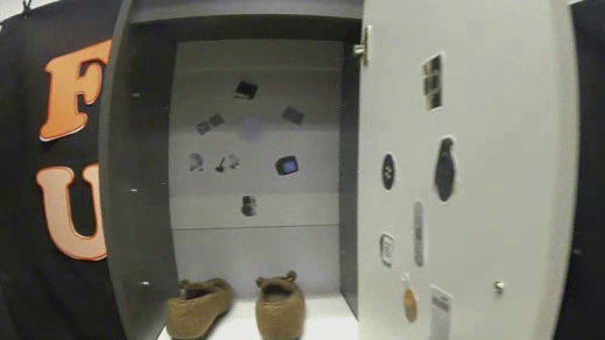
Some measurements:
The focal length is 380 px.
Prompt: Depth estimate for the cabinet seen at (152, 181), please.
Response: 64.6 centimeters

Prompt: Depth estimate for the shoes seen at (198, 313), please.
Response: 52.9 centimeters

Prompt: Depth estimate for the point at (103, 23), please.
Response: 85.0 centimeters

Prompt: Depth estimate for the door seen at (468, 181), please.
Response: 24.0 centimeters

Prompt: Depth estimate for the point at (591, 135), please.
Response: 84.5 centimeters

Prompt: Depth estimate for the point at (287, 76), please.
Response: 79.1 centimeters

